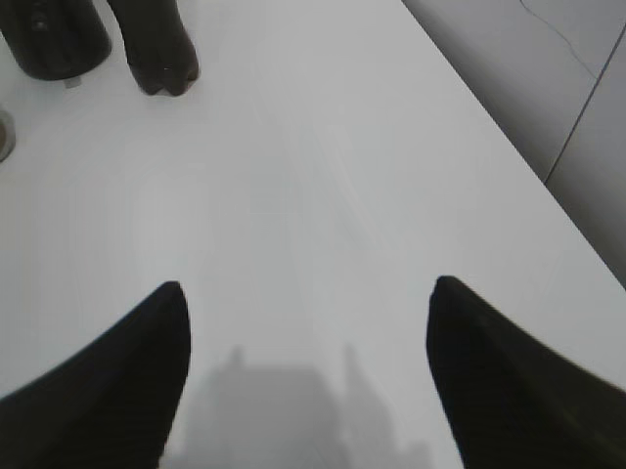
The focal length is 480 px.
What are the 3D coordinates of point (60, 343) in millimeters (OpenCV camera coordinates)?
(-141, 70, 268)

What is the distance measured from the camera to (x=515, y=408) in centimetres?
7.4

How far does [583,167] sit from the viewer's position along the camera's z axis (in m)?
0.326

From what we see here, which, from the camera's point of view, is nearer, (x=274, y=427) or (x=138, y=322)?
(x=138, y=322)

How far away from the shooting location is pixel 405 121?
1.191 ft

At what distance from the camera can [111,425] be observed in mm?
79

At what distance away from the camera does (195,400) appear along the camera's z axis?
0.819ft

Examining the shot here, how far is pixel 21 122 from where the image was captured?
0.371 m

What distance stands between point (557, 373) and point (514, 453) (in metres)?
0.014

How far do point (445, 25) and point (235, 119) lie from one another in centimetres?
21.8

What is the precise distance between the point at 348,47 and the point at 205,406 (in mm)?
309

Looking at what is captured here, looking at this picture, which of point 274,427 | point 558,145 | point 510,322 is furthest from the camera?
point 558,145

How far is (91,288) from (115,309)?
22mm

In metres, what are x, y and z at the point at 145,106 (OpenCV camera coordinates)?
(-0.133, -0.087, 0.379)

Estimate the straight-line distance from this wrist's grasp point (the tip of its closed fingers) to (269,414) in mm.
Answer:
146

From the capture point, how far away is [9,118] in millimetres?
374

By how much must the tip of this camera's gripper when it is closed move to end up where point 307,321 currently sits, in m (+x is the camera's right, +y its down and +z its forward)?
(-0.003, 0.034, 0.151)

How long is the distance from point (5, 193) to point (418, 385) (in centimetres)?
29.7

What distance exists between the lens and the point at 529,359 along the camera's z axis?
0.267 ft

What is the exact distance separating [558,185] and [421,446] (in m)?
0.216

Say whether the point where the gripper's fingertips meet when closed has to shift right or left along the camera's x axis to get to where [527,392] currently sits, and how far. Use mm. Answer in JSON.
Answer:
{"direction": "right", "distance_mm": 33}

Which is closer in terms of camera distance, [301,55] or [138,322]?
[138,322]

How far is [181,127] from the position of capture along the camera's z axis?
1.196 feet

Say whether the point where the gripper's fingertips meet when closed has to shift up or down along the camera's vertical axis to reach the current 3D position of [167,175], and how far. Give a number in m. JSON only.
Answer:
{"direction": "up", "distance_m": 0.054}

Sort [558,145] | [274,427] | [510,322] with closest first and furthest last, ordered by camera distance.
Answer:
[510,322]
[274,427]
[558,145]

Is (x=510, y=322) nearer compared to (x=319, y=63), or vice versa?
(x=510, y=322)

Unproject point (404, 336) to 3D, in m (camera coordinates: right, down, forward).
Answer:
(0.049, 0.066, 0.266)
